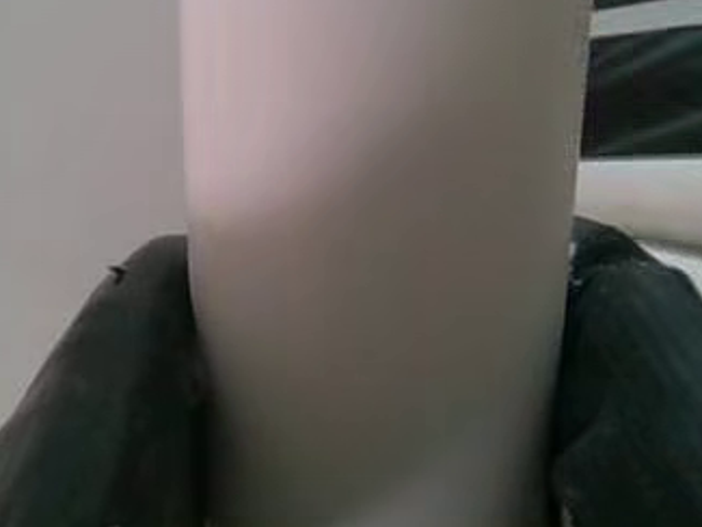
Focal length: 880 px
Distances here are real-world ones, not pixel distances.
Query: What distance separates the spot at (167, 402) from the spot at (400, 3)?
Result: 1.4 inches
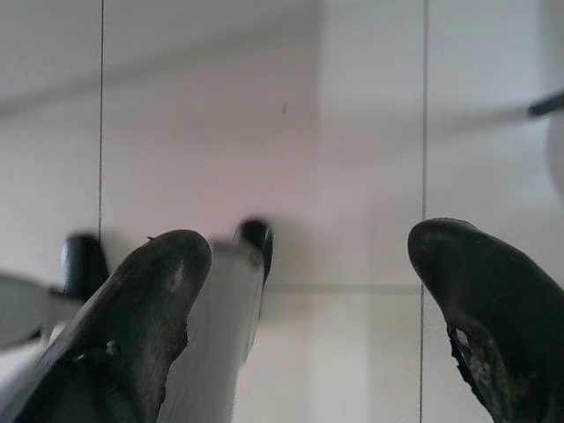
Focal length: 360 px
Query: What distance separates the spot at (515, 288) from the spot at (533, 288)?
Result: 0.1 inches
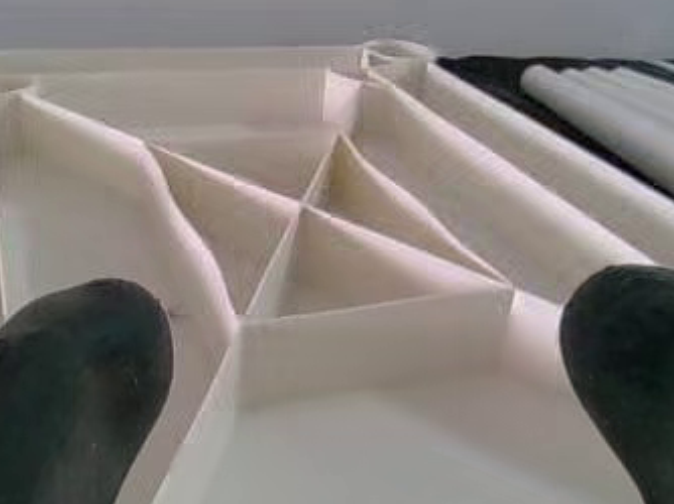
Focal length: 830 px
Query: What distance separates the spot at (9, 396) from the spot at (602, 371)?
Result: 2.5 inches
